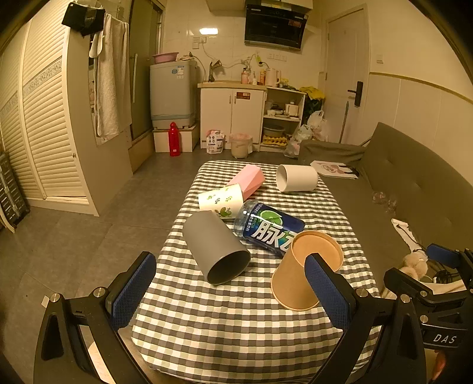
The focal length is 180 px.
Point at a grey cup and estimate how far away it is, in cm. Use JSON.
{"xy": [217, 251], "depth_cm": 22.2}
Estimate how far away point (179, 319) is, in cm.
19.8
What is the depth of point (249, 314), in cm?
21.0
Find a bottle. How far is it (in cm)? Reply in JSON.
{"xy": [173, 133], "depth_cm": 178.3}
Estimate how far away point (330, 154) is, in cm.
115.2
